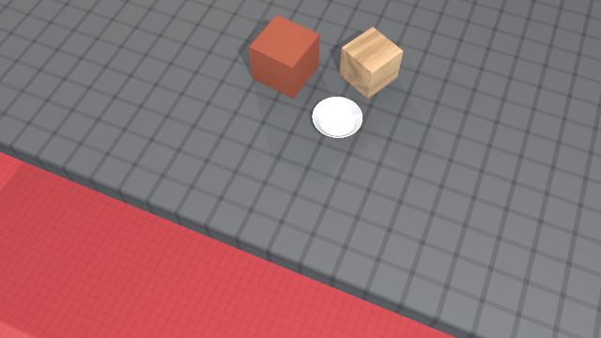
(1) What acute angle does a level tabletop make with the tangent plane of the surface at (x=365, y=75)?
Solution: 90°
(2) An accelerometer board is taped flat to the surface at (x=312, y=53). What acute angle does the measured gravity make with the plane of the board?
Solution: 0°
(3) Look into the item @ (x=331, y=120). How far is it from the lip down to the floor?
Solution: 0.7 centimetres
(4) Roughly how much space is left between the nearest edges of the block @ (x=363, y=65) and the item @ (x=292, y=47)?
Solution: 2.4 centimetres
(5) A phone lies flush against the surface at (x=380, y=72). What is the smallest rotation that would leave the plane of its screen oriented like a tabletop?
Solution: 89°
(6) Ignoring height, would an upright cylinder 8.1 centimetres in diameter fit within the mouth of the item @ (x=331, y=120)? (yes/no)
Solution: no
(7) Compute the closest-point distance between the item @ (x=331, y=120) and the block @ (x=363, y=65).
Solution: 1.8 centimetres
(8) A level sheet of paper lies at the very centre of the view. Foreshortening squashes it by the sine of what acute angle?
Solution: 60°
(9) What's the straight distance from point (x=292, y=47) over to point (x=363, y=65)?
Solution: 7.3 centimetres
